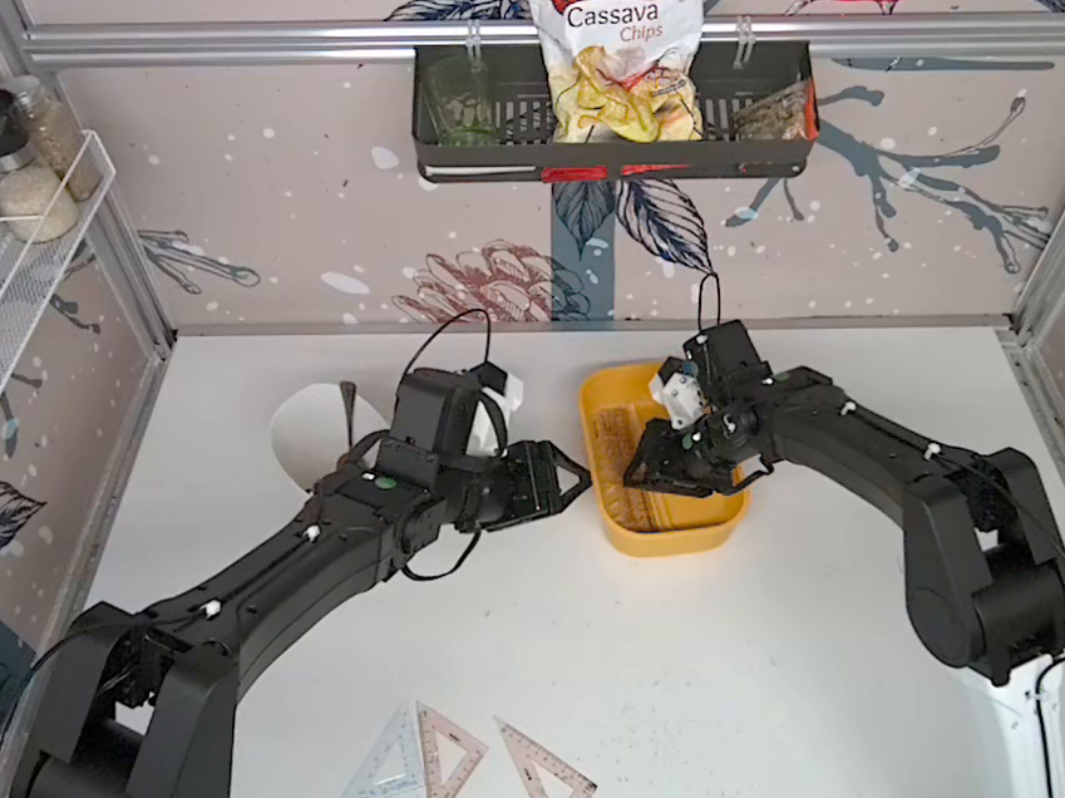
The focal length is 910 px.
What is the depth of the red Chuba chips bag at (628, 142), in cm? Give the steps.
Physical size ≈ 15.3 cm
Endpoints: (551, 142), (705, 141)
Size in the image = √((705 - 551)² + (142 - 141)²) = 154 px
Distance = focal length × physical size / size in the image = 910 × 15.3 / 154 = 90.4 cm
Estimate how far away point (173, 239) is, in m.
1.177
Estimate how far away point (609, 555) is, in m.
1.001
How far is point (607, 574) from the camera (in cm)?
100.5
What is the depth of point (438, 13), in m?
0.963
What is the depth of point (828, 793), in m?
0.847
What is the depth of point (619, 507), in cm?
104.0
